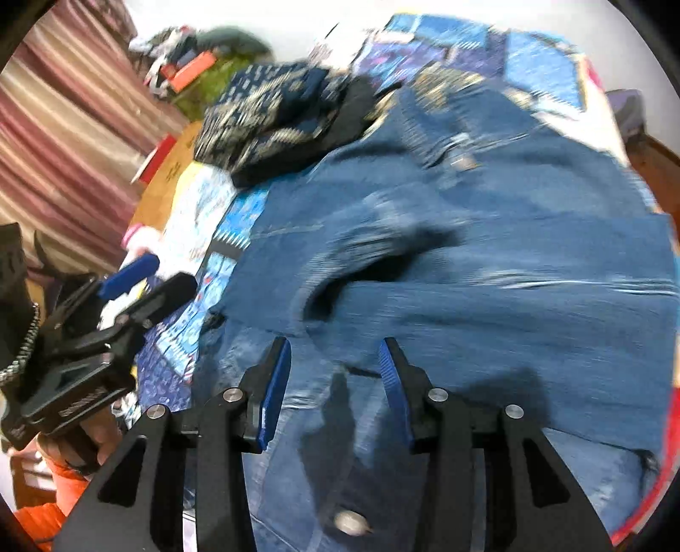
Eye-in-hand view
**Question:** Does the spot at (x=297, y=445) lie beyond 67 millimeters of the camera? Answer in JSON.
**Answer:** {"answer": true}

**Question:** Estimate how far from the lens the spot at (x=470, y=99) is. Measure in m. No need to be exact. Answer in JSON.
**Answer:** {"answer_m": 0.19}

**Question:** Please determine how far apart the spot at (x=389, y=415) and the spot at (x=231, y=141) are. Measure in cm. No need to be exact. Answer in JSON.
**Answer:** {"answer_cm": 37}

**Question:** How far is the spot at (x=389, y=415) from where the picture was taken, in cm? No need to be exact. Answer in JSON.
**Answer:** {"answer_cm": 13}

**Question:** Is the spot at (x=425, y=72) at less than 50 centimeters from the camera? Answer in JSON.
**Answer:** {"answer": true}

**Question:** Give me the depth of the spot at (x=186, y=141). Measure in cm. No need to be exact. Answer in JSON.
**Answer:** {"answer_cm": 74}

